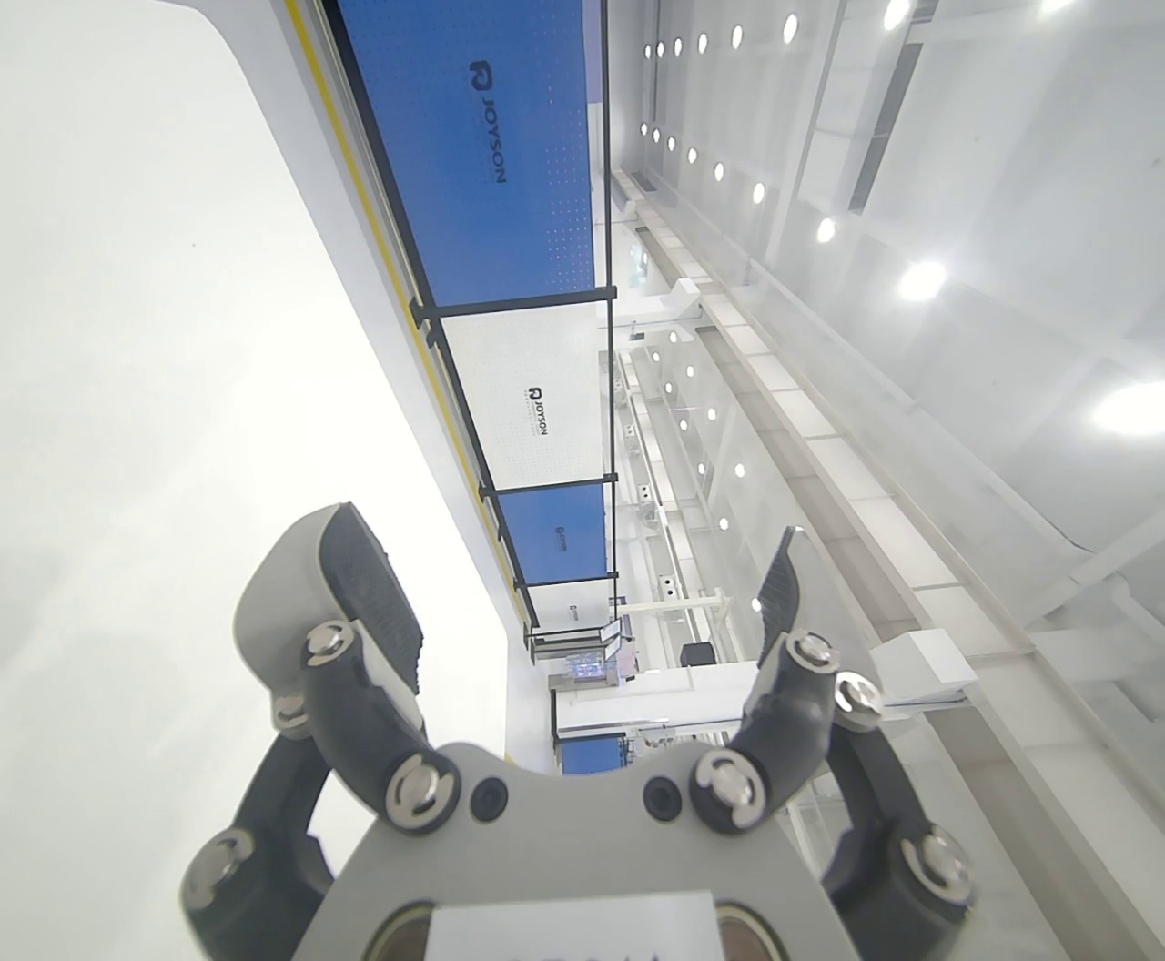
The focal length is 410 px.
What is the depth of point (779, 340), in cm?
475.0
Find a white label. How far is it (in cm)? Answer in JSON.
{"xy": [649, 925], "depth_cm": 4.5}
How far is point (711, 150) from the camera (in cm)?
530.0
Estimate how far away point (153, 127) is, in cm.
21.6
